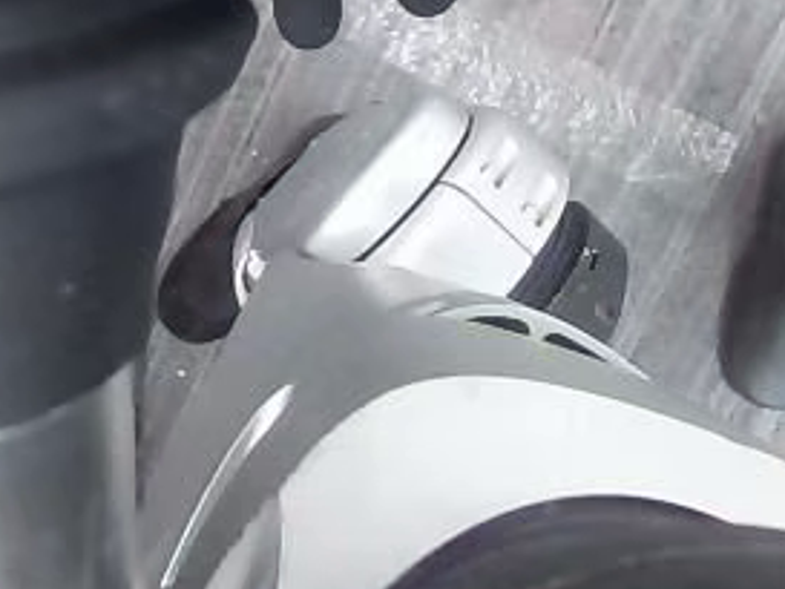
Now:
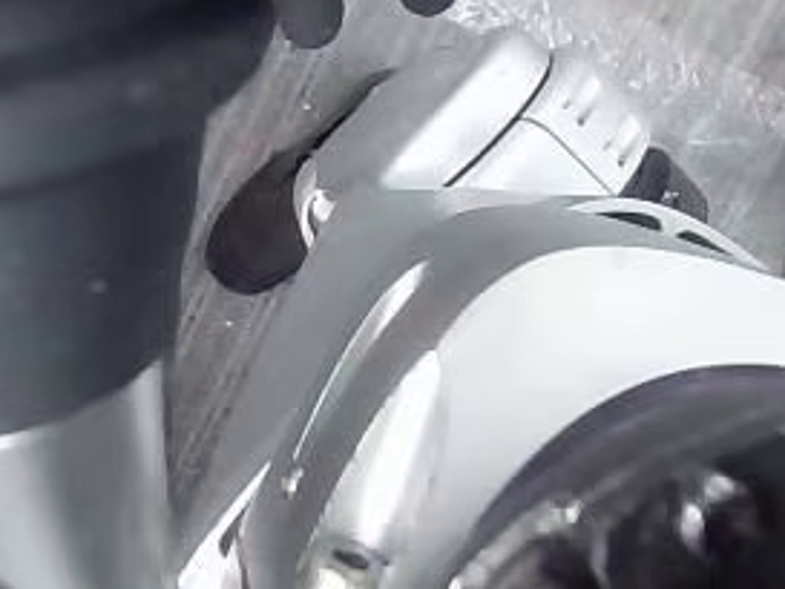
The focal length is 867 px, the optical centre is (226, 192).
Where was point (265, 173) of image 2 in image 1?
[215, 221]
